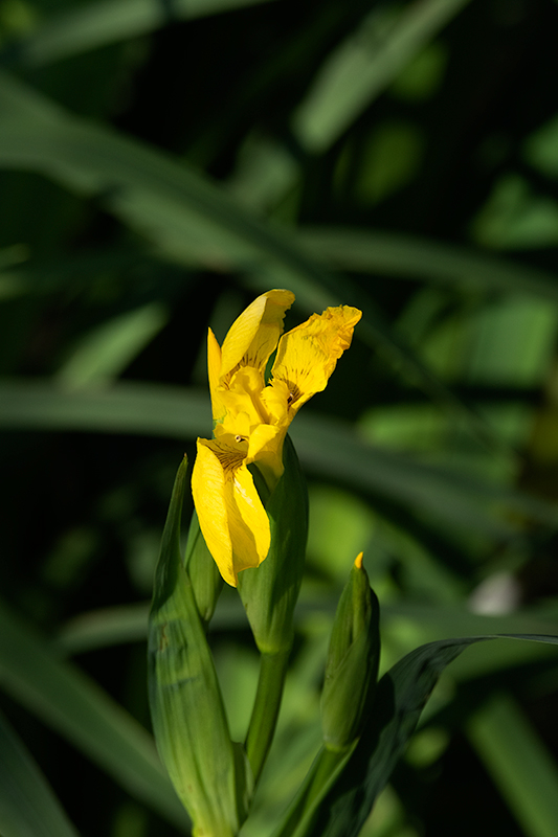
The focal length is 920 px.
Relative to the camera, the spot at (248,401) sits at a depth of 25 cm.
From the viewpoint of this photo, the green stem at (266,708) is 26 cm away.
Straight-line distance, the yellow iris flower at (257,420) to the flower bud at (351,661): 8 cm.
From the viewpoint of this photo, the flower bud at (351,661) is 26 cm away.
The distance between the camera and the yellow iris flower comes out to 24 cm.
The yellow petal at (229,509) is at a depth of 24 cm.
